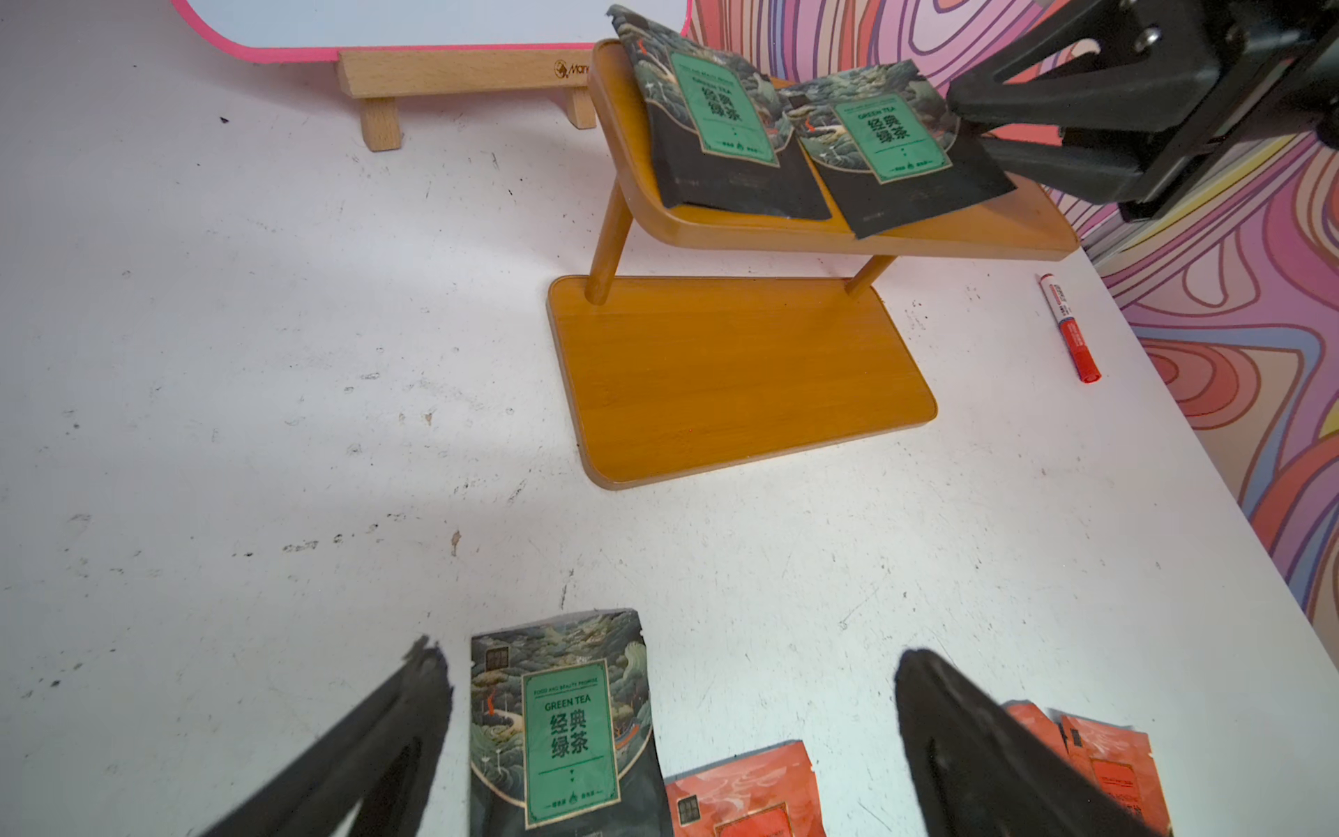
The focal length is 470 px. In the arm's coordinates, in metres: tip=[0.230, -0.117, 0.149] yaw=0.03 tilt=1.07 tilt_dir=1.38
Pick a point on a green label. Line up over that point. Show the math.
Green label: at (569, 722)
Spot straight below the gripper: (557, 701)
Error right in the picture ≈ 0.006 m
Error up in the picture ≈ -0.007 m
Picture right, in the arm's axes = (cos(yaw), sin(yaw)) = (cos(0.03), sin(0.03)) = (1.000, 0.030)
Picture up, in the arm's axes = (-sin(yaw), cos(yaw)) = (-0.030, 1.000)
Move = error right × picture right + error up × picture up = 0.006 × (1.000, 0.030) + (-0.007) × (-0.030, 1.000) = (0.006, -0.007) m
Target = tip + move = (0.230, -0.117) + (0.006, -0.007) = (0.236, -0.124) m
Distance to move = √(0.006² + (-0.007)²) = 0.009 m
Lined up before the move (within 0.02 m)? 0.009 < 0.02, so yes
